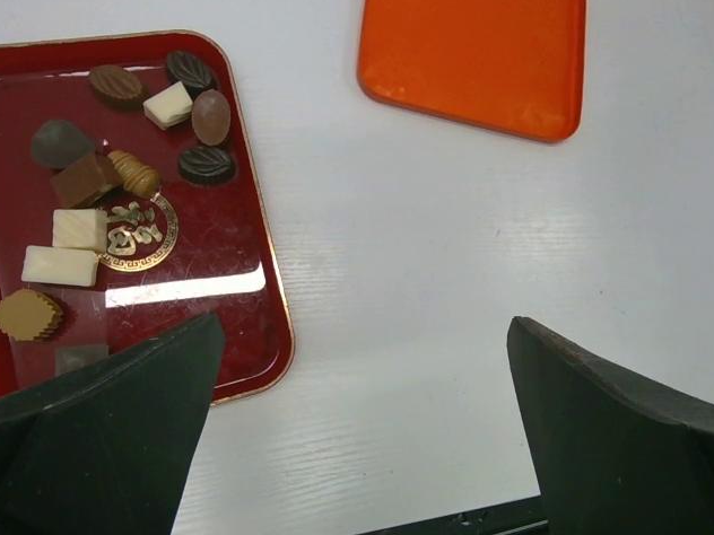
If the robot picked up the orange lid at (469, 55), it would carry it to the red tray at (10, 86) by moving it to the left in the frame.
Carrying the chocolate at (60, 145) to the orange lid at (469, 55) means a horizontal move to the right in the frame.
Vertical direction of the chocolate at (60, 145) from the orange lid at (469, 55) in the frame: down
